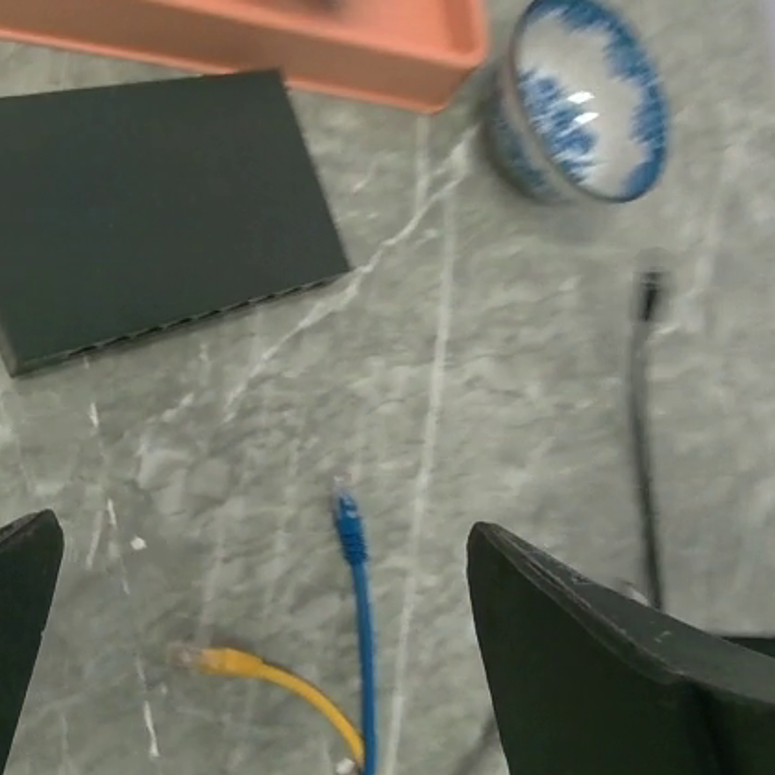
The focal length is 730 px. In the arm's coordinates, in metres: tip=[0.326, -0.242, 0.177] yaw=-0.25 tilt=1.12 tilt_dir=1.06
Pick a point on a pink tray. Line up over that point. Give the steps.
Pink tray: at (405, 54)
Going straight down, the gripper lands at: (87, 553)
Offset right in the picture: about 0.131 m
Offset up in the picture: about 0.244 m
Picture right, in the arm's axes = (cos(yaw), sin(yaw)) = (cos(-0.25), sin(-0.25)) = (0.969, -0.247)
Picture up, in the arm's axes = (-sin(yaw), cos(yaw)) = (0.247, 0.969)
Move = offset right * picture right + offset up * picture up = 0.131 * (0.969, -0.247) + 0.244 * (0.247, 0.969) = (0.187, 0.204) m
New position = tip + move = (0.326, -0.242) + (0.187, 0.204) = (0.513, -0.038) m
Length of the move = sqrt(0.187^2 + 0.204^2) = 0.277 m
Lined up before the move (within 0.02 m)? 0.277 >= 0.02, so no
